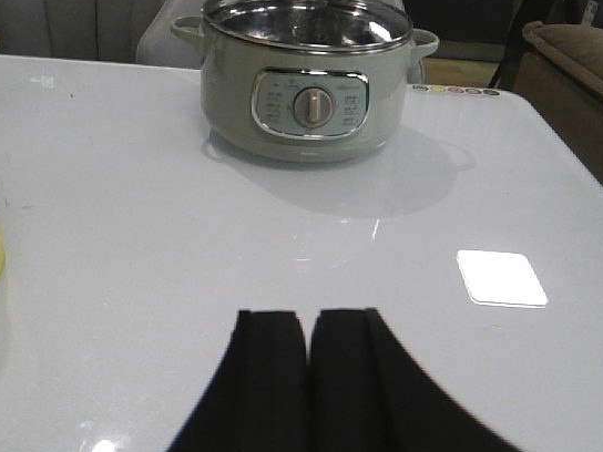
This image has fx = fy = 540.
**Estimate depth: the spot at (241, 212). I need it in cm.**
53.6 cm

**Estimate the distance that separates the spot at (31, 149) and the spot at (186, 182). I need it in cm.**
18.4 cm

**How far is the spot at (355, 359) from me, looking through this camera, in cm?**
10.3 cm

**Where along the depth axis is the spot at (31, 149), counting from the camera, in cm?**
60.5 cm

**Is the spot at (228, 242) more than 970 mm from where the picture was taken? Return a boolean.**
False

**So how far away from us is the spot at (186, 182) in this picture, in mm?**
575 mm

